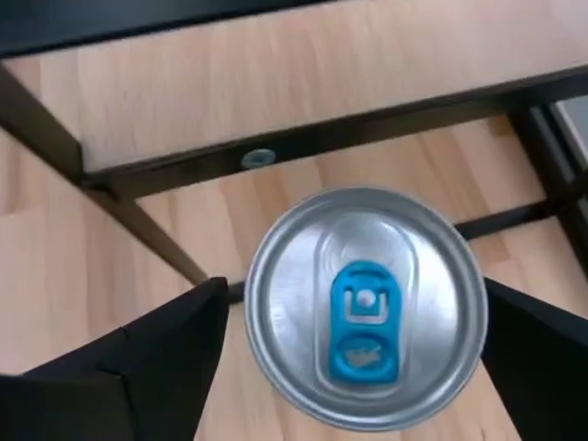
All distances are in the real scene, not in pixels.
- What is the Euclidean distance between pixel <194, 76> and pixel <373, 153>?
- They're about 176 millimeters apart.
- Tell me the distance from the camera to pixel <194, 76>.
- It's about 88 millimeters away.
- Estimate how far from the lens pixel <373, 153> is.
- The camera is 249 millimeters from pixel <373, 153>.
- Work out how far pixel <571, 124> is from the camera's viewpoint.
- About 237 millimeters from the camera.
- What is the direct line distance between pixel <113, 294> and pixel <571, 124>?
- 287 millimeters
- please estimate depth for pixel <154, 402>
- Approximately 69 millimeters.
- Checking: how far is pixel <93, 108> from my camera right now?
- 85 millimeters or so.
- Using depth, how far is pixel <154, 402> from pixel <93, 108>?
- Close to 60 millimeters.
